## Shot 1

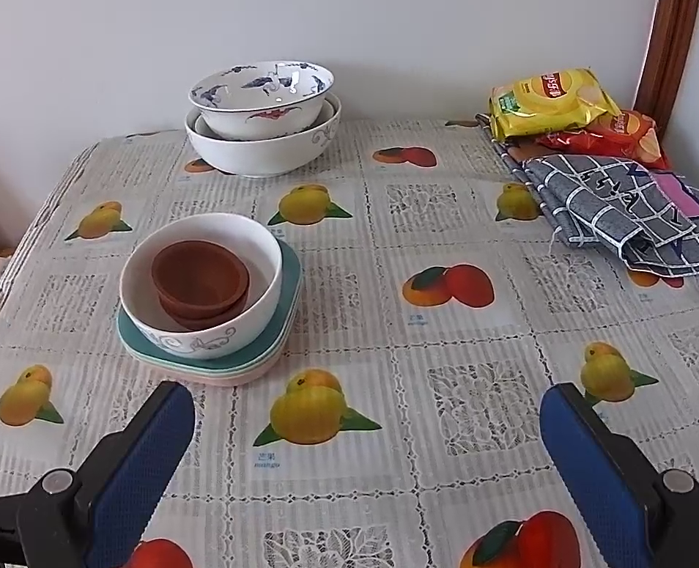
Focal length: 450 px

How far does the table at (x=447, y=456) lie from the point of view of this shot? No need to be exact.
29 centimeters
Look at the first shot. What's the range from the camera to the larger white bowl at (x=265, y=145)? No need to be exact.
46 centimeters
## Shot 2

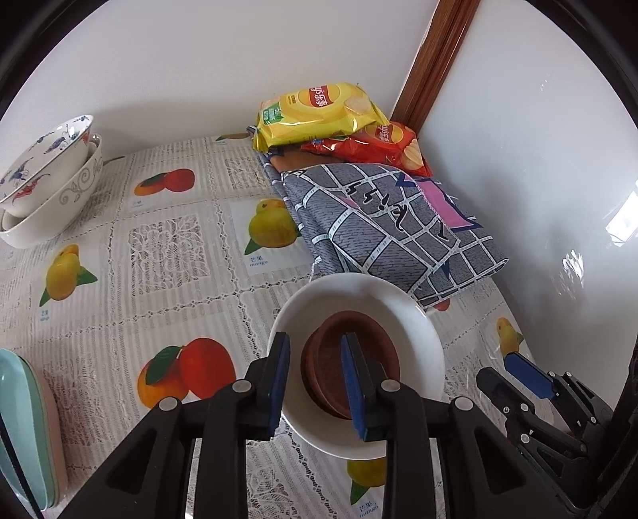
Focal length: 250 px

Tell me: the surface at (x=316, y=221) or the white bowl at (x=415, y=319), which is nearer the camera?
the white bowl at (x=415, y=319)
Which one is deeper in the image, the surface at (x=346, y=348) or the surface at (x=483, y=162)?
the surface at (x=483, y=162)
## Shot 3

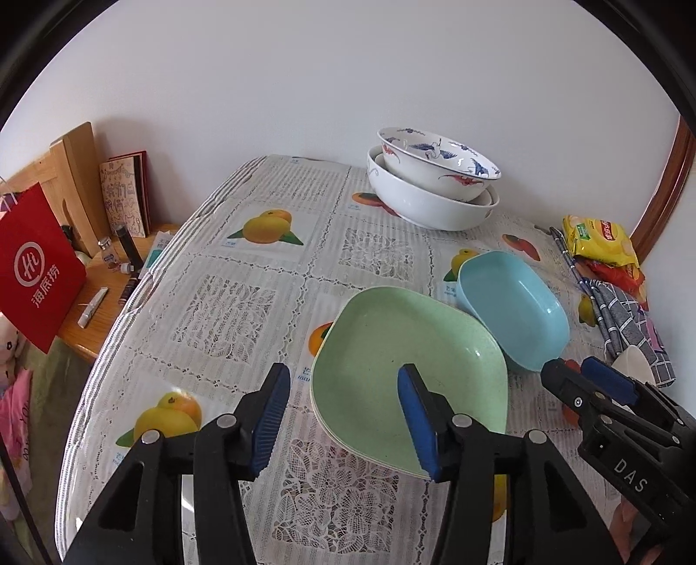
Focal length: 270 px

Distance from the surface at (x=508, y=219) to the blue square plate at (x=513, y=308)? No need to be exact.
26 centimeters
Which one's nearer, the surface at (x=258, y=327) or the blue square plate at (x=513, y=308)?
the surface at (x=258, y=327)
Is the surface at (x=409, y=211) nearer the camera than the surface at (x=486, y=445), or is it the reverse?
the surface at (x=486, y=445)
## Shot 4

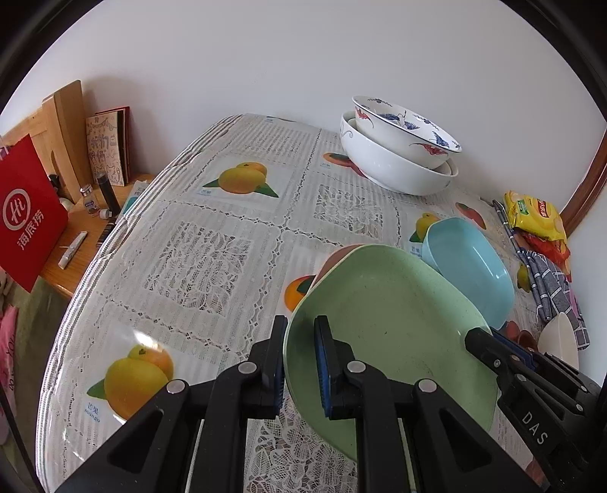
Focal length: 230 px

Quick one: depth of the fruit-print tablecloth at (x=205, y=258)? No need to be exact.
19 centimeters
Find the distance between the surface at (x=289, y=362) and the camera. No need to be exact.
10 centimeters
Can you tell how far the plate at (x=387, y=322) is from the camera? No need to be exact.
15 centimeters
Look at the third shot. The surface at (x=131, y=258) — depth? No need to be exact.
42 centimeters
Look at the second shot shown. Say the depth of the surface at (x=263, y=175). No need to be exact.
30 centimeters
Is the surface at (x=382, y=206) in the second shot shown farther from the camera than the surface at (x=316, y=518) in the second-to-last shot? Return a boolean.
true
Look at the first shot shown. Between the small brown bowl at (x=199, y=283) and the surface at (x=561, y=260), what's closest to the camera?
the small brown bowl at (x=199, y=283)
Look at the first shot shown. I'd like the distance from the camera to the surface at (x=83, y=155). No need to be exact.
59 centimeters
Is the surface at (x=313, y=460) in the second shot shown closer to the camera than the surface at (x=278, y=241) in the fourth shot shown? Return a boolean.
true
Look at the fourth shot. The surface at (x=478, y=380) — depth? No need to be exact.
12 centimeters
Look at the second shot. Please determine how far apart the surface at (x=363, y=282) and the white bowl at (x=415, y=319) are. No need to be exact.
5 centimeters
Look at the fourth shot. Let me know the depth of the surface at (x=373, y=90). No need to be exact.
33 centimeters
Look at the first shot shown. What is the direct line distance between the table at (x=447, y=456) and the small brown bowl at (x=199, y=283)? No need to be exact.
22 centimeters
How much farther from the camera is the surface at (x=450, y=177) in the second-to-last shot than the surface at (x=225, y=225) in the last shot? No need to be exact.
5 centimeters
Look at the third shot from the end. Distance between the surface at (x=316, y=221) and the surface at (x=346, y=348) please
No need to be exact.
14 centimeters
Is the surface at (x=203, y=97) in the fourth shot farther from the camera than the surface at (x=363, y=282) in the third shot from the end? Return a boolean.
true
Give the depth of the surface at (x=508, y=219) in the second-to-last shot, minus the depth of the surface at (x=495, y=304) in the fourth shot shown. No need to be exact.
21 centimeters
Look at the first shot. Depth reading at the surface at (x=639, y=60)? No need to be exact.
62 centimeters
